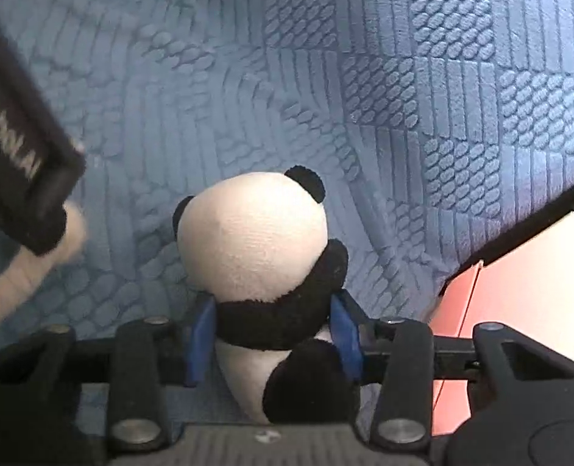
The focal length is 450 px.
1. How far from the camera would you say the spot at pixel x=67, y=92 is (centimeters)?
21.5 cm
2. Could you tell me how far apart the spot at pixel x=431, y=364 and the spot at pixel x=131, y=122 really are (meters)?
0.209 m
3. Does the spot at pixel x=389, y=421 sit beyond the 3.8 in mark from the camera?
no
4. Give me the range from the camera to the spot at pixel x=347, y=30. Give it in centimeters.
32.0 cm
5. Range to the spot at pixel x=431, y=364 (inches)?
3.2 in
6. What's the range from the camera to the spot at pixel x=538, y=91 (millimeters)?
269 mm
